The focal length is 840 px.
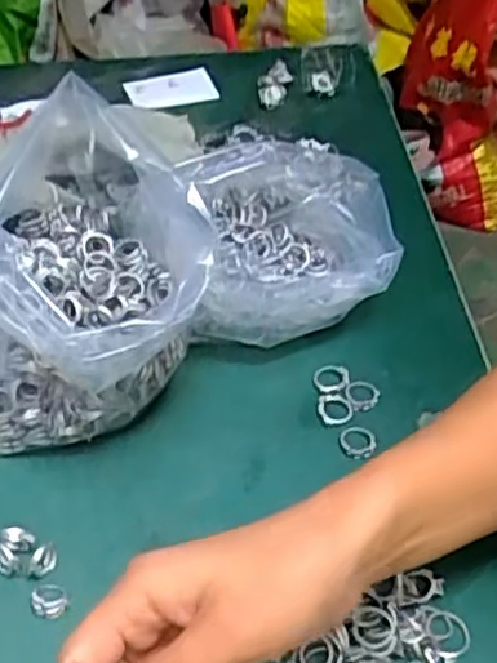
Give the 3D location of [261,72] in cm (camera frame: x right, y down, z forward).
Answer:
(1.0, -22.5, 77.8)

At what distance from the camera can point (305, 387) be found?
51.5 cm

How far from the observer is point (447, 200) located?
6.046 feet

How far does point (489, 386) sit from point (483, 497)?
57mm

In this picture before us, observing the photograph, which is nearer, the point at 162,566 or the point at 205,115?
the point at 162,566

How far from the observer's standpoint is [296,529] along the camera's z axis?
0.945 ft

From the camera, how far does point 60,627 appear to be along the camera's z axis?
0.392 m

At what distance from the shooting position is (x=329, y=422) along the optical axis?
0.493 m

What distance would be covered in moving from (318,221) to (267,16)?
45.39 inches

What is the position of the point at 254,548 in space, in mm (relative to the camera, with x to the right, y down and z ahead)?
(2, 75, 280)

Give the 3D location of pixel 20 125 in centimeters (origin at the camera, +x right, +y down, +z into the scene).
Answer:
(-17.6, -15.6, 66.2)

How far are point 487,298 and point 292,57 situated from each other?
1.105 meters

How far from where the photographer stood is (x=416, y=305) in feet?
1.851

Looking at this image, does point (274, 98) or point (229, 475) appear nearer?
point (229, 475)

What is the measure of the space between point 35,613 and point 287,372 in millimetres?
212

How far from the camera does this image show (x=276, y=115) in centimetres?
73.6

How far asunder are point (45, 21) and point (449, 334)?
1278 millimetres

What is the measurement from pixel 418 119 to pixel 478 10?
22.0cm

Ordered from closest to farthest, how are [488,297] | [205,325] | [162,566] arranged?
[162,566] < [205,325] < [488,297]

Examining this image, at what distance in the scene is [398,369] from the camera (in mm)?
526

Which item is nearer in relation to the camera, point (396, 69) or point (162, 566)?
point (162, 566)

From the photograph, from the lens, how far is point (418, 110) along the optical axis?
68.76 inches

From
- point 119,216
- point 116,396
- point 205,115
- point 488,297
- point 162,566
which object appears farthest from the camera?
point 488,297
